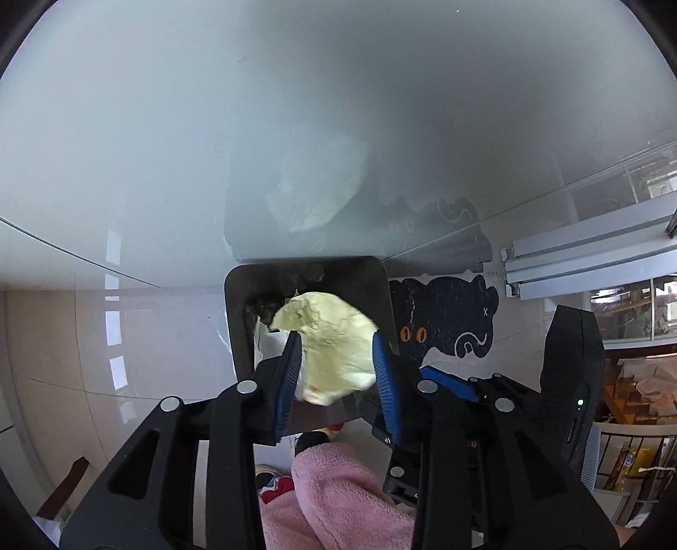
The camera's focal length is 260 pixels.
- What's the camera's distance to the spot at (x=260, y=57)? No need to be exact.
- 5 centimetres.
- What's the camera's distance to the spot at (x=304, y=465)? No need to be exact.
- 44 centimetres.
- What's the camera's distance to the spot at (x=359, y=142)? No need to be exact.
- 9 centimetres.
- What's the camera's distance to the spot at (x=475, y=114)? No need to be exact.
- 7 centimetres.
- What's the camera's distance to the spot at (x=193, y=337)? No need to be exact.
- 54 centimetres.
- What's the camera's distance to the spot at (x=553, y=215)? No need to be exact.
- 19 centimetres.
